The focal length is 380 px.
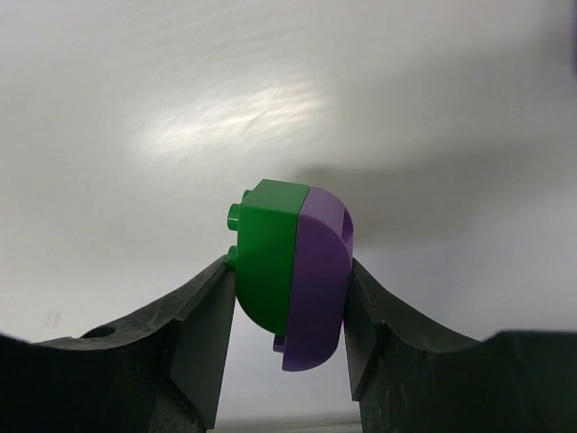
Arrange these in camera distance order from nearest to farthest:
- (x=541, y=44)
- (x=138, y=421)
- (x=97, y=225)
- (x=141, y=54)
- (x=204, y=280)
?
1. (x=138, y=421)
2. (x=204, y=280)
3. (x=541, y=44)
4. (x=141, y=54)
5. (x=97, y=225)

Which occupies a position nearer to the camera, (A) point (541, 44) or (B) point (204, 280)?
(B) point (204, 280)

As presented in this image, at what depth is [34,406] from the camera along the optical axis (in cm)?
4.4

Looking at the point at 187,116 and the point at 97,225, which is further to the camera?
the point at 97,225

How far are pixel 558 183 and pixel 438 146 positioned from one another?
0.181 ft

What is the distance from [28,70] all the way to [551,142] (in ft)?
0.806

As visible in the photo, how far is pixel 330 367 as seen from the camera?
204 mm

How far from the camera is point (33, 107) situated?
192 millimetres

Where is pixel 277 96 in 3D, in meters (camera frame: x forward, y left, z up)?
(0.171, 0.005, 0.054)

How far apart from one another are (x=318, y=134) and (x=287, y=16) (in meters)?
0.052

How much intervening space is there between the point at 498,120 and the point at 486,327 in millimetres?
101

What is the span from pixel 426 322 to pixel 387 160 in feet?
0.330

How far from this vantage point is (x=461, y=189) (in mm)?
168

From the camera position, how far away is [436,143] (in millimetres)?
164

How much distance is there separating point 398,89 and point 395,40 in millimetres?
20

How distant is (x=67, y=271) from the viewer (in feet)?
0.705

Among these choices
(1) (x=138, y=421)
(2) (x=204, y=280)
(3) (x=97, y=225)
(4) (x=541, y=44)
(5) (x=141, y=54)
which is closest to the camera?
(1) (x=138, y=421)

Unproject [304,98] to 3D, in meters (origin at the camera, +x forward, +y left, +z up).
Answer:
(0.169, -0.007, 0.053)

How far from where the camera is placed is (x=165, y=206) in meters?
0.194

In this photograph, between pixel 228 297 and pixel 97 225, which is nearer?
pixel 228 297

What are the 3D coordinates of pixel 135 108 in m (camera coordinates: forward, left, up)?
(0.183, 0.074, 0.052)

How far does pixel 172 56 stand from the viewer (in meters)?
0.174

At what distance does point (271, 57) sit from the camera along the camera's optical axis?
167 mm
